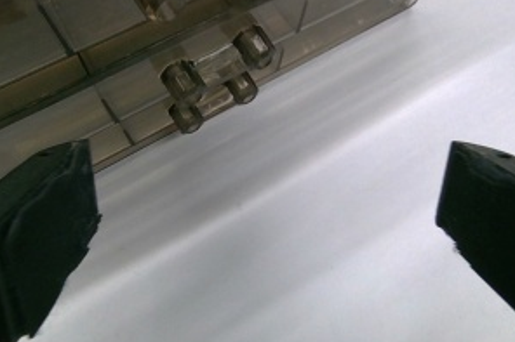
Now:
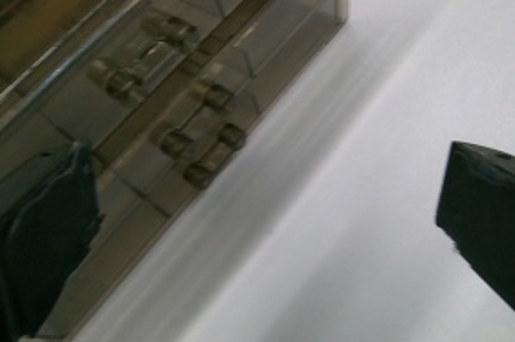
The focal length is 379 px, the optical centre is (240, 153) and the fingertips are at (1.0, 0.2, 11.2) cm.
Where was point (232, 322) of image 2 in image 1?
[163, 283]
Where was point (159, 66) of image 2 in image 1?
out of view
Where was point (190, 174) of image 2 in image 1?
[176, 109]
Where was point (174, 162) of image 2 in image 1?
[168, 96]
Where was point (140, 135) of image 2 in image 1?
[145, 55]
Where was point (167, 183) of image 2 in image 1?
[149, 112]
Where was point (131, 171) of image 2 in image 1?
[116, 92]
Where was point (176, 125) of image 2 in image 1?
[191, 58]
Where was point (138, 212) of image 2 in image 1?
[105, 132]
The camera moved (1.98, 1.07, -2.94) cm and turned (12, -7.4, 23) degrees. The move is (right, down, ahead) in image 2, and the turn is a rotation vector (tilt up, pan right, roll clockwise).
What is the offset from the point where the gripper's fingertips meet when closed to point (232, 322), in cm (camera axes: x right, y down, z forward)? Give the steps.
In image 1: (163, 283)
Lens distortion: small
Without the rotation = (163, 283) rotated by (-12, 7.4, -23) degrees = (285, 389)
Disparity in y = 389 - 322 = 67 px
Pixels from centre = 389 - 153 = 236 px
Depth = (focal length * move down - pixels from centre * move ahead) / disparity = (379 * 1.07 - 236 * (-2.94)) / 67 = (405.53 - (-693.84)) / 67 = 1099.37 / 67 = 16.4 cm
Right of the camera = (x - centre x) * depth / focal length = (232 - 240) * 16.4 / 379 = -0.3 cm
Down from the camera = (y - centre y) * depth / focal length = (322 - 153) * 16.4 / 379 = 7.3 cm
From the fingertips = (right, down, depth) - fingertips = (-0.3, 7.3, 16.4) - (1.0, 0.2, 11.2) = (-1.3, 7.1, 5.2) cm
Between the fingers? no
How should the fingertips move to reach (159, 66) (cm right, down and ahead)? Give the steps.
In image 1: out of view, so can't triangulate
Depth by eye ≈ 12.3 cm
Right of the camera = (x - centre x) * depth / focal length = (159 - 240) * 12.3 / 379 = -2.6 cm
Down from the camera = (y - centre y) * depth / focal length = (66 - 153) * 12.3 / 379 = -2.8 cm
From the fingertips = (right, down, depth) - fingertips = (-2.6, -2.8, 12.3) - (1.0, 0.2, 11.2) = (-3.6, -3.0, 1.1) cm
Between the fingers? no
